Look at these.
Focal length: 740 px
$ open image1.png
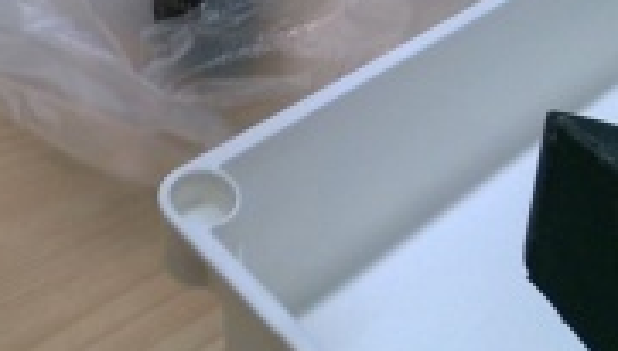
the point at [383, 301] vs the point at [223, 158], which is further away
the point at [383, 301]
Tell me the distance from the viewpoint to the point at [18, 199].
10.2 inches
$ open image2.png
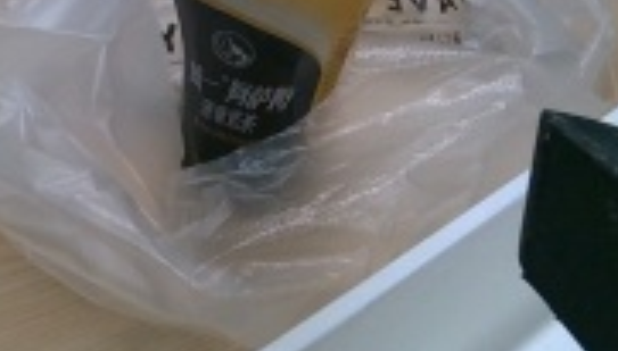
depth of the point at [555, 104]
8.6 inches
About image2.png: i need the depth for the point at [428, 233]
7.4 inches
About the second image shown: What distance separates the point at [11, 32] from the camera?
7.7 inches
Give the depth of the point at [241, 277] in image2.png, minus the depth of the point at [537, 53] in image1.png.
-4.2 inches
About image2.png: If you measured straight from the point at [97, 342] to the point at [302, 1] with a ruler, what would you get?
5.2 inches
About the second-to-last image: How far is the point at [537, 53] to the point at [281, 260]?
4.8 inches
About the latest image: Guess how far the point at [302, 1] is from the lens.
7.3 inches
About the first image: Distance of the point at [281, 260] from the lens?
8.8 inches
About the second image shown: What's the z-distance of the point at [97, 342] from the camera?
9.5 inches
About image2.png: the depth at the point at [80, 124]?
7.9 inches
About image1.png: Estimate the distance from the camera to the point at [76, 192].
10.4 inches
